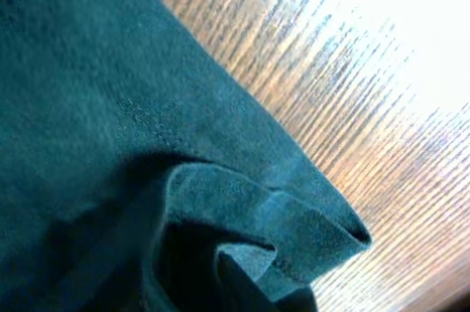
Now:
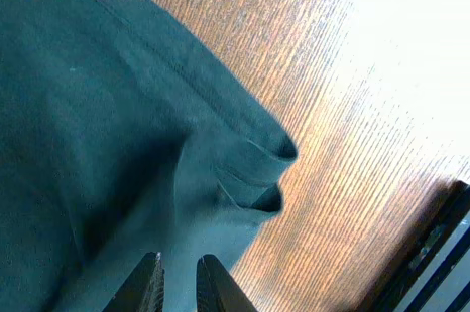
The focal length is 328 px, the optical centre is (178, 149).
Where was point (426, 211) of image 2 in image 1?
[468, 296]
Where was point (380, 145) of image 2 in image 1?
[443, 217]
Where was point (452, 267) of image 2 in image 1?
out of view
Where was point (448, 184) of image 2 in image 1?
out of view
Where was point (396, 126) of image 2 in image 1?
out of view
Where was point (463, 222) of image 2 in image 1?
out of view
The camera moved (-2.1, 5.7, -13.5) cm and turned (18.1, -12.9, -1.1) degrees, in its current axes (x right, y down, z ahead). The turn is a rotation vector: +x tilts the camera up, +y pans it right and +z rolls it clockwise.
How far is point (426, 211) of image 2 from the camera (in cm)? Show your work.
Match in image 1: (468, 296)
Lens distortion: small
Without the rotation = (468, 296) rotated by (-18.1, 12.9, 1.1) degrees = (762, 549)
Disparity in y = 549 − 211 = 338 px
Pixels from centre = 549 − 149 = 400 px
Depth = (focal length × move down − pixels from centre × move ahead) ÷ disparity = (328 × 5.7 − 400 × (-13.5)) ÷ 338 = (1869.6 − (-5400)) ÷ 338 = 7269.6 ÷ 338 = 21.5 cm
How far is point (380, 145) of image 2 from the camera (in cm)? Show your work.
Match in image 1: (443, 217)
Lens distortion: small
Without the rotation = (443, 217) rotated by (-18.1, 12.9, 1.1) degrees = (655, 386)
Disparity in x = 655 − 380 = 275 px
Pixels from centre = 655 − 178 = 477 px
Depth = (focal length × move right − pixels from centre × move ahead) ÷ disparity = (328 × (-2.1) − 477 × (-13.5)) ÷ 275 = (-688.8 − (-6439.5)) ÷ 275 = 5750.7 ÷ 275 = 20.9 cm
